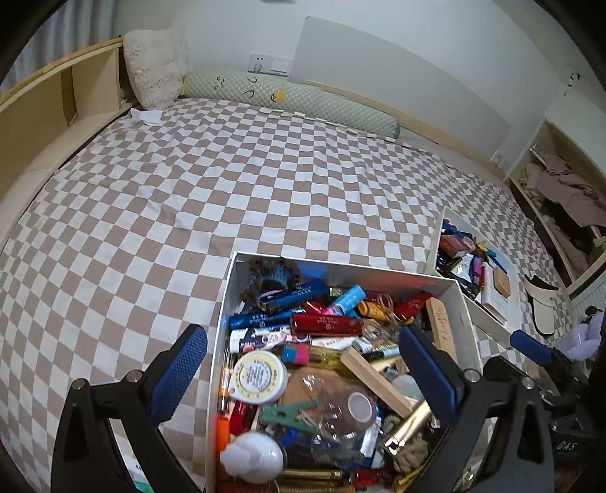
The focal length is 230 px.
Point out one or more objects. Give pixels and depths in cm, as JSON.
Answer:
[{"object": "blue lighter", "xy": [261, 319], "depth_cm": 22.1}, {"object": "checkered bedspread", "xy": [227, 182], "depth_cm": 41.1}]

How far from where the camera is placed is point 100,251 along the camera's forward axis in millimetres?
259

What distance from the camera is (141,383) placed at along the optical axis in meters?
0.059

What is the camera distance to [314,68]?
2.499 feet

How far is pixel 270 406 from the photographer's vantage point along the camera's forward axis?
0.158 m

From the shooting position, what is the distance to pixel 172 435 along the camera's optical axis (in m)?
0.177

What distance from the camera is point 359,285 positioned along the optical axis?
274 mm

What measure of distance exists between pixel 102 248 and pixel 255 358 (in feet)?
0.966

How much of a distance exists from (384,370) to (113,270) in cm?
36.6

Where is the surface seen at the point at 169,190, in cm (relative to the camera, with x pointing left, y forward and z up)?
(23.7, 36.1, 12.0)

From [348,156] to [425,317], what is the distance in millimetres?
492

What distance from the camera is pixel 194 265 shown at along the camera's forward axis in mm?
308

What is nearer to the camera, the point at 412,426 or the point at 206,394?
the point at 412,426

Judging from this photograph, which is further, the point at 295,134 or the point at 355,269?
the point at 295,134

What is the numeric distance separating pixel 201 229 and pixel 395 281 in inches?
11.48

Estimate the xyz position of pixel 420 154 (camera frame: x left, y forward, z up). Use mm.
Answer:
(-475, 781, 408)

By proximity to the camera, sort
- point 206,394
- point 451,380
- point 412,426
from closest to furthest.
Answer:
point 451,380 < point 412,426 < point 206,394

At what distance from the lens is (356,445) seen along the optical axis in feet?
0.502
